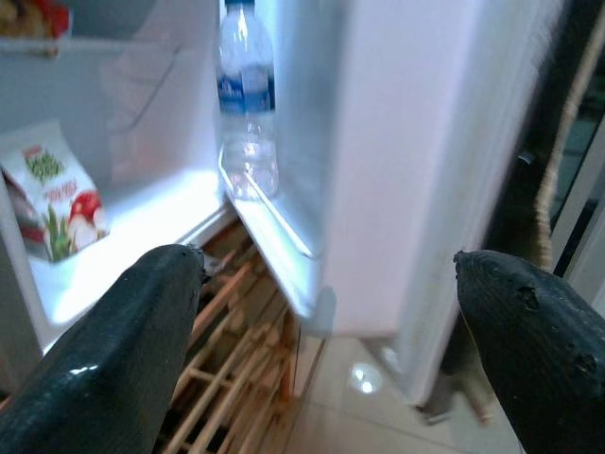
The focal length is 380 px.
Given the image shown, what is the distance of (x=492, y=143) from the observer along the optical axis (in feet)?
0.582

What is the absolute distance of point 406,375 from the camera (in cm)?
23.9

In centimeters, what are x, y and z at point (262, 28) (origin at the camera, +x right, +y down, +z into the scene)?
(-4.5, -20.0, 39.6)

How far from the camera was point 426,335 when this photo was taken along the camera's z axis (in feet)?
0.718

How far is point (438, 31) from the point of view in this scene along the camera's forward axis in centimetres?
17.0

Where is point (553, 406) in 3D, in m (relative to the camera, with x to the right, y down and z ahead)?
(0.043, 0.032, 0.067)

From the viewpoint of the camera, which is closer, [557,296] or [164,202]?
[557,296]

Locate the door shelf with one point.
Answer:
[275,236]

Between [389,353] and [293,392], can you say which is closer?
[389,353]

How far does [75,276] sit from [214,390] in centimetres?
26.0

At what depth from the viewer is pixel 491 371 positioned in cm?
8.4

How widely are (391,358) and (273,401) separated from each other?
25.46 inches

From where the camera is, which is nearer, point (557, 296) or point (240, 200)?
point (557, 296)

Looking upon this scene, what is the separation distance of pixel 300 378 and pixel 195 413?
0.430m

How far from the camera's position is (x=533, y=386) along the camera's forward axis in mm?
71

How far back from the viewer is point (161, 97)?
0.459m

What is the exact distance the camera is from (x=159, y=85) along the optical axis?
0.453 meters

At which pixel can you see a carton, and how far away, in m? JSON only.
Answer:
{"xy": [53, 190], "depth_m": 0.340}

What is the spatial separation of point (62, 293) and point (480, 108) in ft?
1.091
